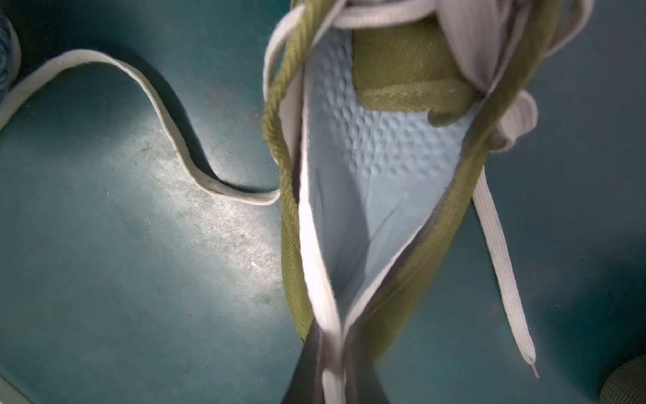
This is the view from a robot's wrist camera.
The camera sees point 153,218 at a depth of 6.2in.
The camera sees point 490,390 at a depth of 7.6in.
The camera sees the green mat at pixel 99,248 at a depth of 6.4in.
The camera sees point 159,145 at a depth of 5.8in.
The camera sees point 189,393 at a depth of 7.4in.
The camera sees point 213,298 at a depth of 6.7in.
